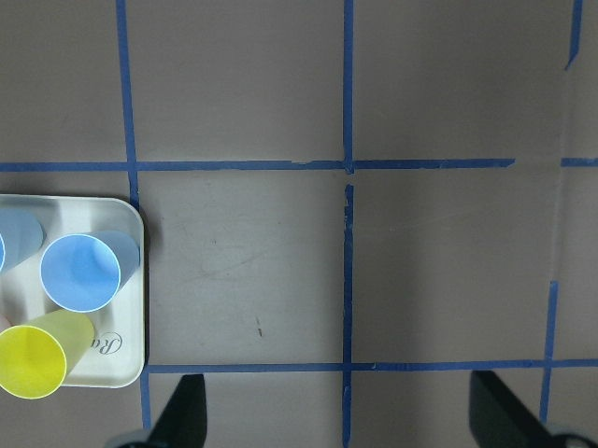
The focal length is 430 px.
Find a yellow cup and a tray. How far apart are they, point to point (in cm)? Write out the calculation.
Yellow cup: at (42, 349), depth ≈ 47.0 cm
Tray: at (113, 363), depth ≈ 50.7 cm
Difference across the image ≈ 6.7 cm
Depth difference = 50.7 - 47.0 = 3.7 cm
Distance = sqrt(difference across the image^2 + depth difference^2) = sqrt(6.7^2 + 3.7^2) = 7.7 cm
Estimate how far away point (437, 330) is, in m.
0.508
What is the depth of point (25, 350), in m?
0.457
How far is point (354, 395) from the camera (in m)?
0.519
